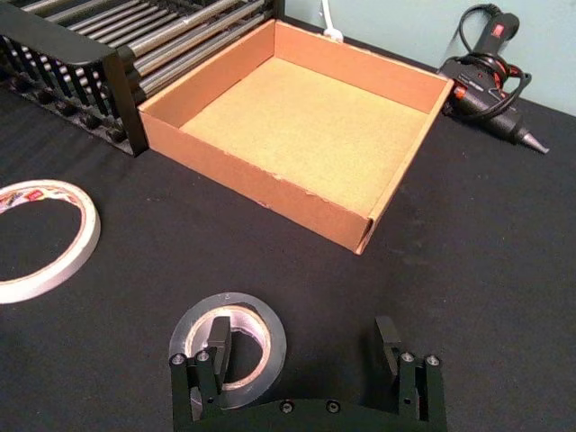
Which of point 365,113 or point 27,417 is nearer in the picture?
point 27,417

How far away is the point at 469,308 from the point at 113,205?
25.7 centimetres

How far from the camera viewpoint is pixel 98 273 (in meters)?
0.23

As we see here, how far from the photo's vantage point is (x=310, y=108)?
0.35m

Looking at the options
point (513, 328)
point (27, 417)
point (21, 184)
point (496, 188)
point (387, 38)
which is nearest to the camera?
point (27, 417)

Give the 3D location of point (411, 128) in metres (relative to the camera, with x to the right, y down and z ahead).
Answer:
(0.117, -0.089, 0.339)

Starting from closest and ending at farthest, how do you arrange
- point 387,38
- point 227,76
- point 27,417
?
point 27,417 < point 227,76 < point 387,38

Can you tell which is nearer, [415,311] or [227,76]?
[415,311]

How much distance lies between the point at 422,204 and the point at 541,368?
0.430 feet

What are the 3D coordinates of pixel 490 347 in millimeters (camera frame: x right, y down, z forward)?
(120, 76, 211)

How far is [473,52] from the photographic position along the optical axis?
33.8 cm

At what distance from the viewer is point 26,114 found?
31.9 cm

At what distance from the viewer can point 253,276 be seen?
0.23 m

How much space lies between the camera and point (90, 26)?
401 mm

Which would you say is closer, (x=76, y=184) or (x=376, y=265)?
(x=376, y=265)

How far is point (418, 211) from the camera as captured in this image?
0.902 ft

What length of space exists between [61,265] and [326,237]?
0.558ft

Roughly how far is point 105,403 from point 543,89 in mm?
487

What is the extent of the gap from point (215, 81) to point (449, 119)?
0.23 m

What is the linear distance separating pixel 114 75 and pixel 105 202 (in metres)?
0.09

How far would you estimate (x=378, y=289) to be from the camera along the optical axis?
0.23 m

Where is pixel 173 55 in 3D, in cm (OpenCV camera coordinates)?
(-9.4, -13.3, 28.3)

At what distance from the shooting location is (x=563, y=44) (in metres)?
0.35
